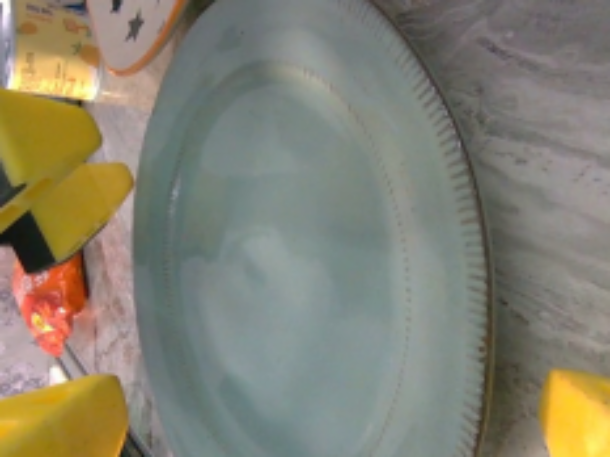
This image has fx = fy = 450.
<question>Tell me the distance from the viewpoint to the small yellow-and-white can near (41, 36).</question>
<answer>It's about 13.8 in away.</answer>
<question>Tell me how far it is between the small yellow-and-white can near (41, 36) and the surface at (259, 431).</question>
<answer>Around 13.3 in.</answer>
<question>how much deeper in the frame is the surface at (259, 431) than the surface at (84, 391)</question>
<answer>Estimated 4.3 in.</answer>
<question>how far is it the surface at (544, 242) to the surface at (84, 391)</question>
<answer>roughly 4.1 in</answer>
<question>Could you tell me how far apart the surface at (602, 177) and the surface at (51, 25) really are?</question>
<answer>It comes to 15.7 in.</answer>
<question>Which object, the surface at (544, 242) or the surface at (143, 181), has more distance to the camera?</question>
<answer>The surface at (143, 181) is the farther one.</answer>
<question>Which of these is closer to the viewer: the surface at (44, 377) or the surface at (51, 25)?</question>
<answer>the surface at (51, 25)</answer>
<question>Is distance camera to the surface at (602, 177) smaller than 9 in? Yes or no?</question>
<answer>Yes.</answer>
